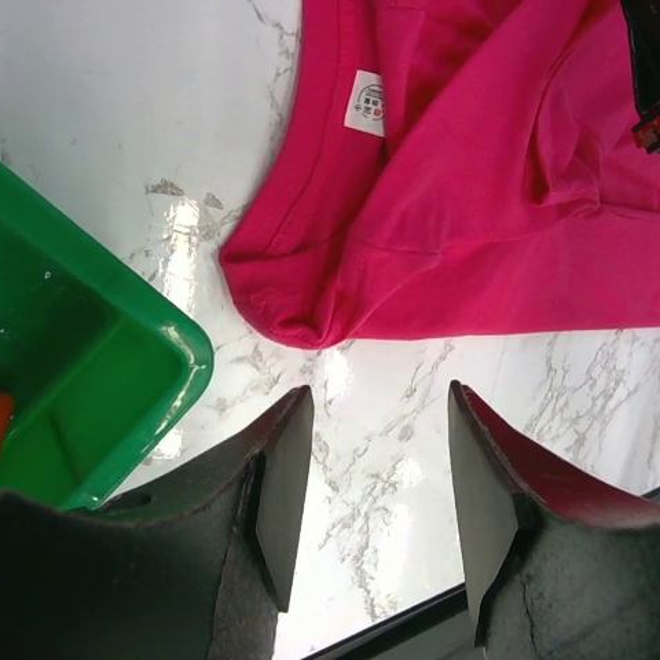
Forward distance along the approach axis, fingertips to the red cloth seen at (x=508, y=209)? That'd be 176 mm.
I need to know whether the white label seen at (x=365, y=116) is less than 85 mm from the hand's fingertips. No.
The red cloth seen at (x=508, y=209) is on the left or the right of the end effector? Confirmed: right.
